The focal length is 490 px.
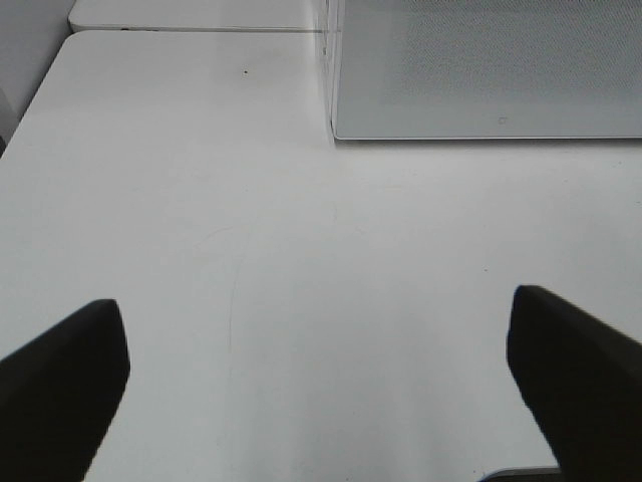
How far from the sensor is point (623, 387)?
0.082 m

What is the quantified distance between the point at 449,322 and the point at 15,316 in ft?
1.125

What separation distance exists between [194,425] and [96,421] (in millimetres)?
256

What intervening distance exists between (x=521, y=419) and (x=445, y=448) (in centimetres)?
5.9

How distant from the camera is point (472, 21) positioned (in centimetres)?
43.7

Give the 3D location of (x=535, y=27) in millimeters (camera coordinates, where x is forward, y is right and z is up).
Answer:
(443, 192, 170)

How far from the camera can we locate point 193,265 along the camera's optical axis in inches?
16.88

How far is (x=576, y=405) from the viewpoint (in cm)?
9.6

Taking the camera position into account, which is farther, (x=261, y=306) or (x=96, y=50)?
(x=96, y=50)

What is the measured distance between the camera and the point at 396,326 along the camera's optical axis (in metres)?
0.393

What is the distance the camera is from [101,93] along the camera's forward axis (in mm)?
593

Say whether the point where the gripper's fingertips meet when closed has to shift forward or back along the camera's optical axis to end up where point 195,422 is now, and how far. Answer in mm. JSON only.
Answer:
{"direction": "forward", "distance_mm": 221}

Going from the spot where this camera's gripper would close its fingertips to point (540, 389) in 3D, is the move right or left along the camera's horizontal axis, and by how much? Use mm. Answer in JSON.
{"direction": "right", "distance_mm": 48}

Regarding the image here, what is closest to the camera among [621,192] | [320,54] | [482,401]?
[482,401]

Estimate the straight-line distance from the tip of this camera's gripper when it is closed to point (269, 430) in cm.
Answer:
24.8

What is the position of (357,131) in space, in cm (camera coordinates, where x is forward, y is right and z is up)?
(51.6, 4.0, 9.2)

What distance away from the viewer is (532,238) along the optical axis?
454 millimetres

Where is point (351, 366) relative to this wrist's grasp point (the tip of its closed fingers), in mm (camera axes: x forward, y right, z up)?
(250, 24, -78)

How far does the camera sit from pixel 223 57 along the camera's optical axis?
65.0cm

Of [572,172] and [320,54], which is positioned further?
[320,54]

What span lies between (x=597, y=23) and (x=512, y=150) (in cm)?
14.1

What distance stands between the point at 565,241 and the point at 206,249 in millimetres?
324

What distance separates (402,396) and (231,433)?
0.401 ft

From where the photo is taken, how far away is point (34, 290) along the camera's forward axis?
409 mm

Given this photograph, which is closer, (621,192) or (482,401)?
(482,401)

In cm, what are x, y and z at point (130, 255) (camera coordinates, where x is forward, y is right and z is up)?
(43.5, -16.5, -3.2)

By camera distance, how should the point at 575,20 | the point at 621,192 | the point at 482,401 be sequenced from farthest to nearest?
the point at 621,192 → the point at 575,20 → the point at 482,401
